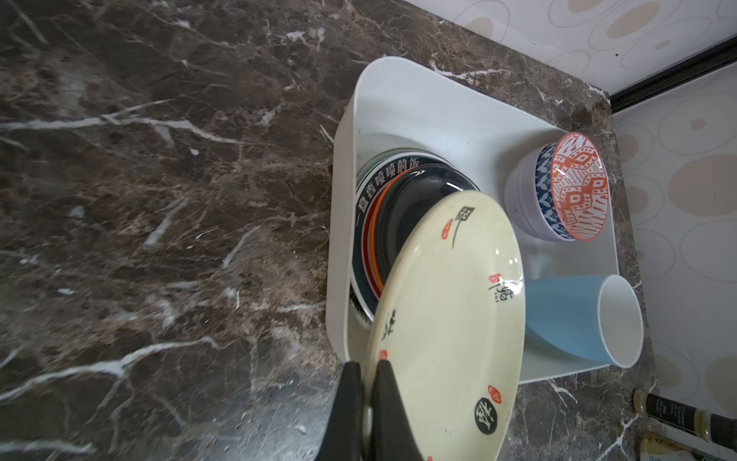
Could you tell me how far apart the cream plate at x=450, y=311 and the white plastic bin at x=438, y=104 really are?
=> 0.203 m
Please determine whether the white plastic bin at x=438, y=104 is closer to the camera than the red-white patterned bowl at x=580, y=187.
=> yes
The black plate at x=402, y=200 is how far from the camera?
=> 0.238 m
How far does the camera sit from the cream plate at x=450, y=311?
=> 0.149 m
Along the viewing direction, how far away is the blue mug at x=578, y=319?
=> 0.256 m
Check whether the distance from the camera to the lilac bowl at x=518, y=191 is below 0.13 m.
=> no
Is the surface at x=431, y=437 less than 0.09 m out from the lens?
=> no
